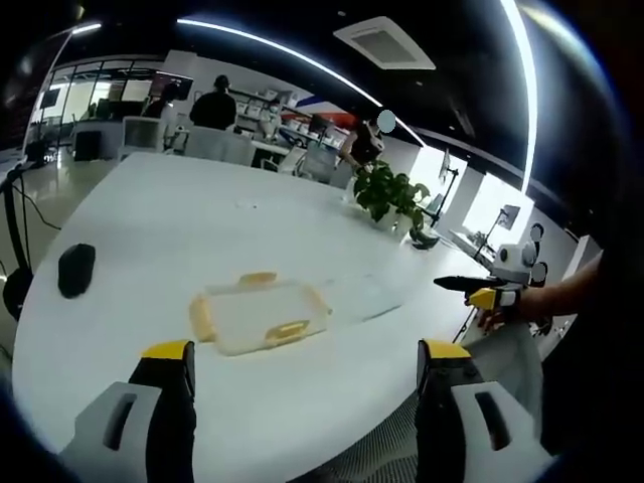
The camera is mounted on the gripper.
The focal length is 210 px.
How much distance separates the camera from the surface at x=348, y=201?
Close to 1153 mm.

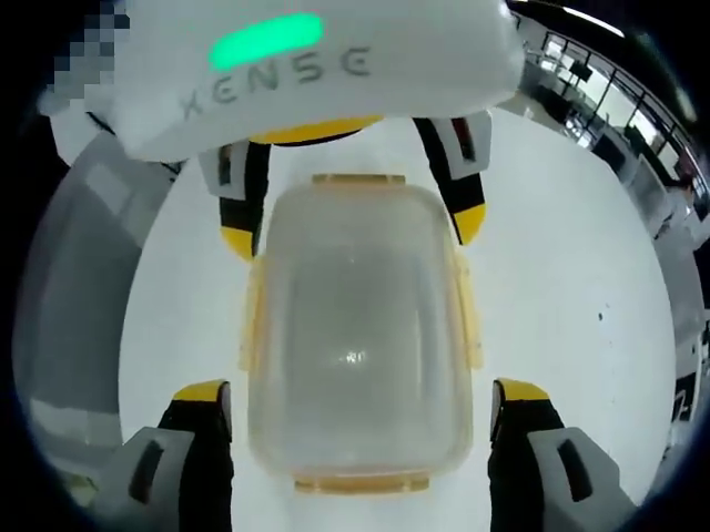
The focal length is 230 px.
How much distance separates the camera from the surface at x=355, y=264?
Close to 191 mm.

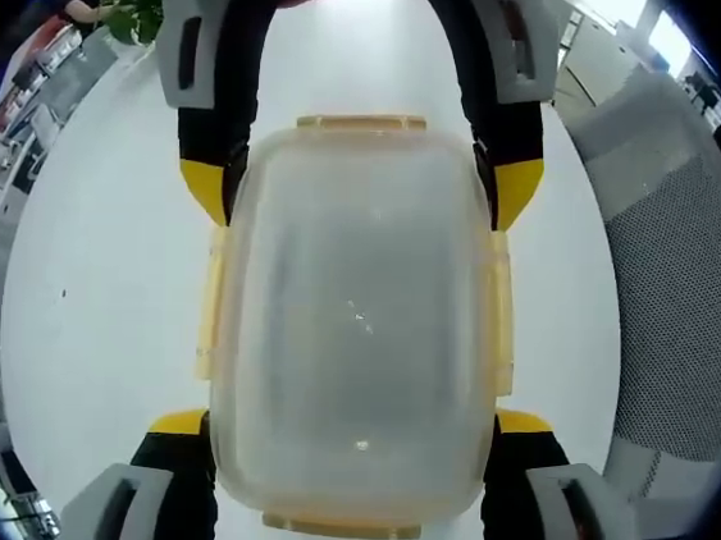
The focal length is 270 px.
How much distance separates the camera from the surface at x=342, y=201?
Close to 160 mm.

